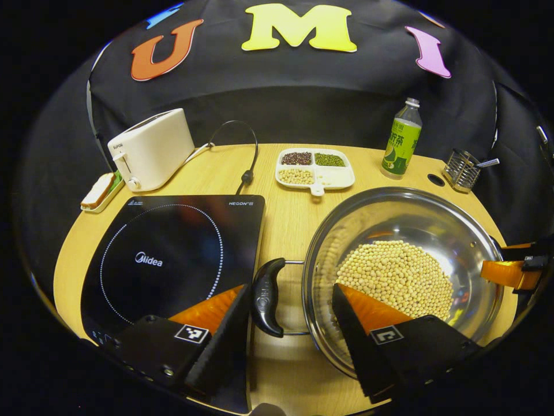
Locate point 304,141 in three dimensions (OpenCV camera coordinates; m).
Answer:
(0.083, -0.243, 0.551)

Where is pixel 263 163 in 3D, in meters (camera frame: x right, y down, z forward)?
(-0.032, -0.113, 0.405)

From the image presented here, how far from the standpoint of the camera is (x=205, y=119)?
19.67 inches

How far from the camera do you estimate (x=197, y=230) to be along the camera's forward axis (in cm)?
20.8

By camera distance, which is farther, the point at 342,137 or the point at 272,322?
the point at 342,137

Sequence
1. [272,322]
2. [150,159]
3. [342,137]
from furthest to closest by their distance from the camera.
1. [342,137]
2. [150,159]
3. [272,322]

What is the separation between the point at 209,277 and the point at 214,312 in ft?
0.222

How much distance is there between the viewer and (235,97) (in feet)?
1.478

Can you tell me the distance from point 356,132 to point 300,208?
0.418 meters

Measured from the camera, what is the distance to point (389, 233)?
215mm

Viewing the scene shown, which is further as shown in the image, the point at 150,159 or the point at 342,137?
the point at 342,137

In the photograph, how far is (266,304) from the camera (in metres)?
0.126

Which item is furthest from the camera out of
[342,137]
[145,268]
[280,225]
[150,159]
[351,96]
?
[342,137]

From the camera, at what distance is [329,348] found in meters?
0.086

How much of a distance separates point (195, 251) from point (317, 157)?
1.076 feet

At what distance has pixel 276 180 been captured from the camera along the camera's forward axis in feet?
1.088

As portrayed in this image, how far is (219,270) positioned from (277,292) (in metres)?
0.065

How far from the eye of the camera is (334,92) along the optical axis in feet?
1.381

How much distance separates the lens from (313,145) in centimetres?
46.4

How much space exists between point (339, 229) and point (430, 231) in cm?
15.2

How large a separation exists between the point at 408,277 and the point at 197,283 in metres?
0.238

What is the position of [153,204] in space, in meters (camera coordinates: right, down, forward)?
(-0.201, -0.008, 0.251)

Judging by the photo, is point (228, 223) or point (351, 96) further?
point (351, 96)
